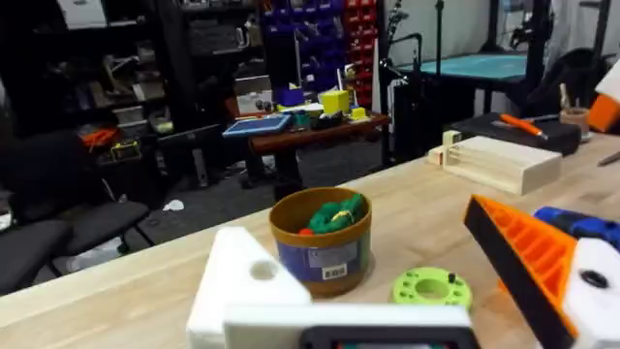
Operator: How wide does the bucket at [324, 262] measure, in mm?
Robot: 121
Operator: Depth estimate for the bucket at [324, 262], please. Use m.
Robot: 0.426
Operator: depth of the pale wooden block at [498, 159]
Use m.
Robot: 0.685
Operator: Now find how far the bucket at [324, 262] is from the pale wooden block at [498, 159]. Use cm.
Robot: 45.7
